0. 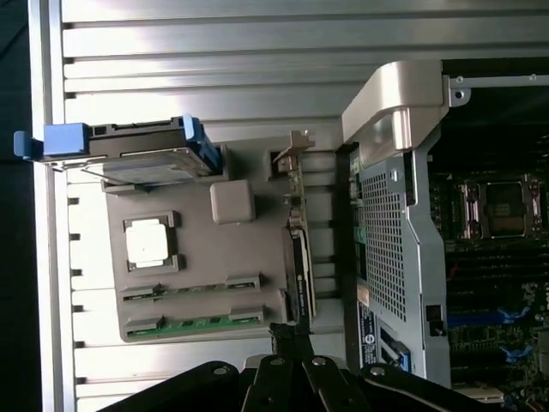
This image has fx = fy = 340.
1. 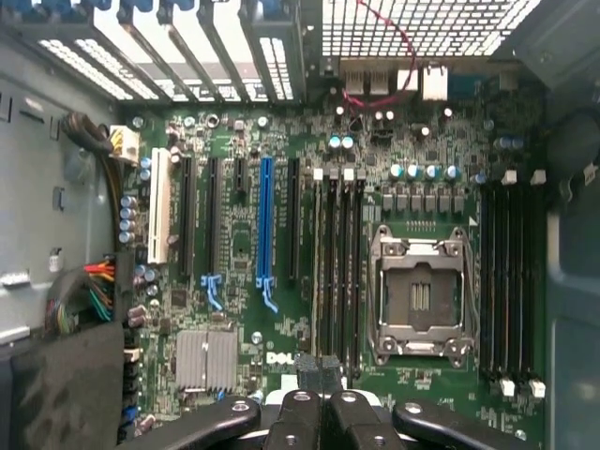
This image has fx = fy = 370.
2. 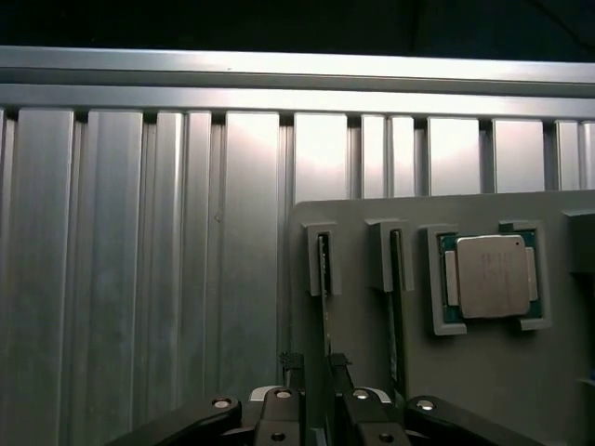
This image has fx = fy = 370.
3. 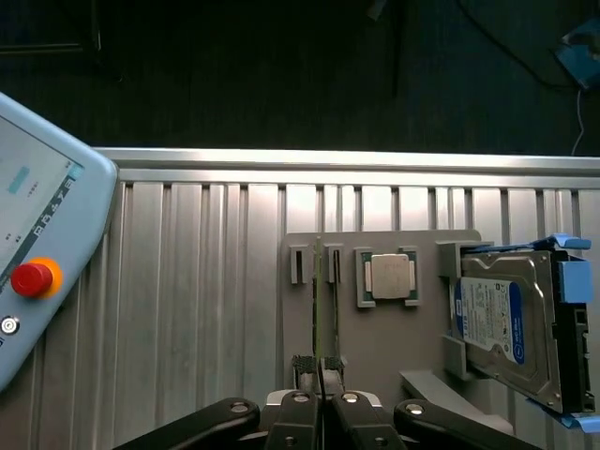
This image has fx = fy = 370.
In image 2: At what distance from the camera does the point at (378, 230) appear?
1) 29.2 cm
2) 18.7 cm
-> 2
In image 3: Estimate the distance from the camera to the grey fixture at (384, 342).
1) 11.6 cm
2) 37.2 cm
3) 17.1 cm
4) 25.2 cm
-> 2
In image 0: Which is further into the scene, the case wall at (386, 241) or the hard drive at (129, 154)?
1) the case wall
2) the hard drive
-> 1
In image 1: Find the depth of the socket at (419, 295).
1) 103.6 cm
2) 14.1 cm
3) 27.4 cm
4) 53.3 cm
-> 3
